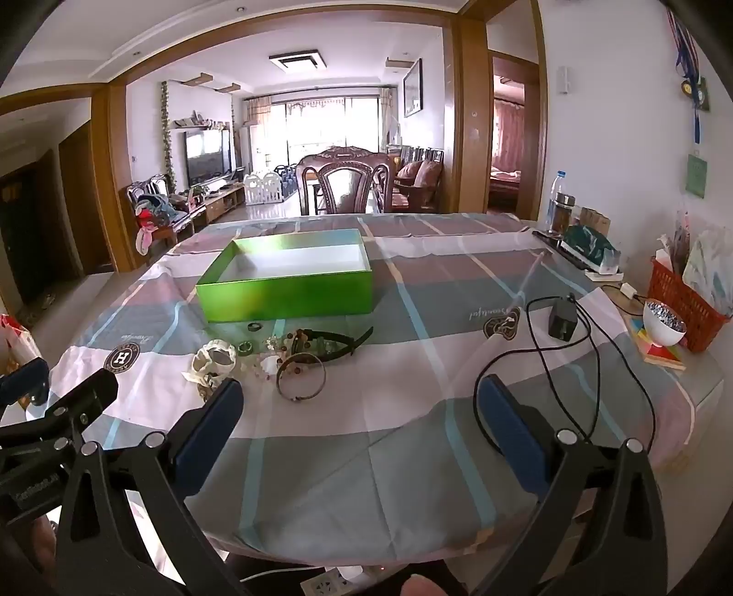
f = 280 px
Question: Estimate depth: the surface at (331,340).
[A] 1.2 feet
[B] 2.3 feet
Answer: A

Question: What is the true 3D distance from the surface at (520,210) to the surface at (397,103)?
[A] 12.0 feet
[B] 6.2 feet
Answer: A

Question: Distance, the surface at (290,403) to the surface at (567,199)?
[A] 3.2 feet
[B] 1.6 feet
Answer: A

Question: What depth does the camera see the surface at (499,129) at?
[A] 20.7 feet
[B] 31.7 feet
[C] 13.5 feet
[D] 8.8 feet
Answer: C

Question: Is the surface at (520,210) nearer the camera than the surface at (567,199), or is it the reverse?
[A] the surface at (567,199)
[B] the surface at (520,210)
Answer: A

